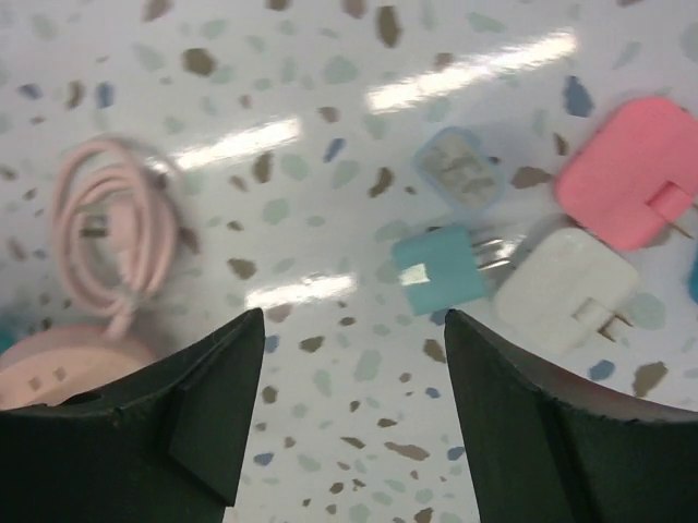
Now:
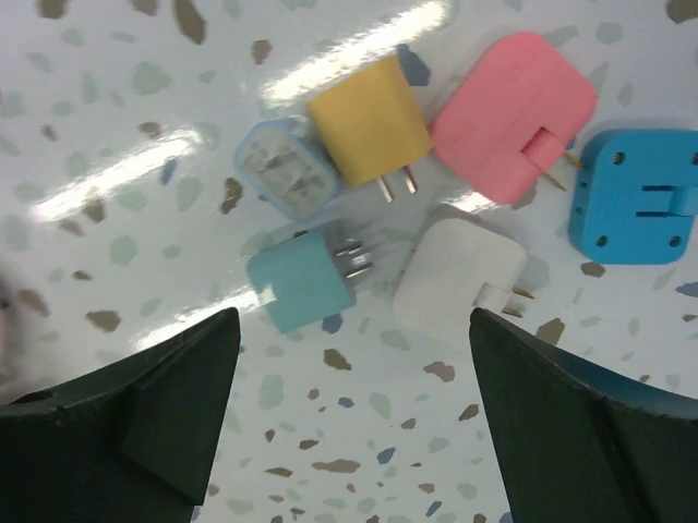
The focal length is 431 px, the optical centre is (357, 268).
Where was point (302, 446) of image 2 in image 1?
[381, 423]
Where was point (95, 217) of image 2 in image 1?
[261, 179]
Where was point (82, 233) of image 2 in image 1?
[246, 190]
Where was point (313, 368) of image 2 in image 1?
[411, 354]
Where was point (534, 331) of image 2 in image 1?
[633, 369]
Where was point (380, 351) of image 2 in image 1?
hidden
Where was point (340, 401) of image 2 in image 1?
[428, 390]
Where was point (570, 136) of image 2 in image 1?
out of view
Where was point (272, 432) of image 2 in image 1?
[357, 403]
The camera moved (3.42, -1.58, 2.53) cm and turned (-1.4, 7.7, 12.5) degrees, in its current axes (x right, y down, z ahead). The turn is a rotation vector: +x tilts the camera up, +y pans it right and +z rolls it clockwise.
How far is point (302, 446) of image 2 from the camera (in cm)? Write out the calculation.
In image 1: (381, 423)
Lens distortion: small
Corrected for the turn = (381, 423) rotated by (1.4, -7.7, -12.5) degrees = (355, 408)
Parallax in x = 355 - 302 = 53 px
Pixels from centre = 355 - 357 = -2 px
Depth = (focal length * move right - pixels from centre * move ahead) / parallax = (431 * 3.42 - (-2) * 2.53) / 53 = (1474.02 - (-5.06)) / 53 = 1479.08 / 53 = 27.9 cm
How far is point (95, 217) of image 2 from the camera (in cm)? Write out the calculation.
In image 1: (261, 179)
Lens distortion: small
Corrected for the turn = (261, 179) rotated by (1.4, -7.7, -12.5) degrees = (178, 194)
Parallax in x = 178 - 95 = 83 px
Pixels from centre = 178 - 357 = -179 px
Depth = (focal length * move right - pixels from centre * move ahead) / parallax = (431 * 3.42 - (-179) * 2.53) / 83 = (1474.02 - (-452.87)) / 83 = 1926.89 / 83 = 23.2 cm
